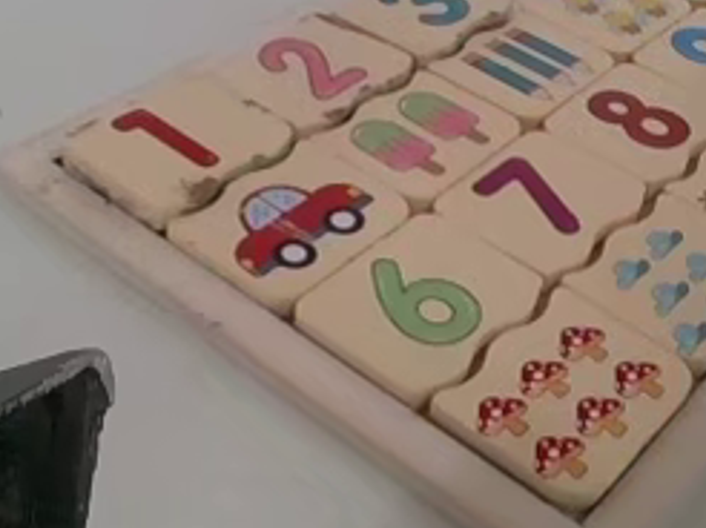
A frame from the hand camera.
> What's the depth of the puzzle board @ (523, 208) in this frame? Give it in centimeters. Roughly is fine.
20 cm
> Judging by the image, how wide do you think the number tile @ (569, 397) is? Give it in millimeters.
28 mm
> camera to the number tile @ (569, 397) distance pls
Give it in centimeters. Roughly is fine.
17 cm
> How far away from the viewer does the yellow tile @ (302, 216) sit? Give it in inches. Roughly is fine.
8 in
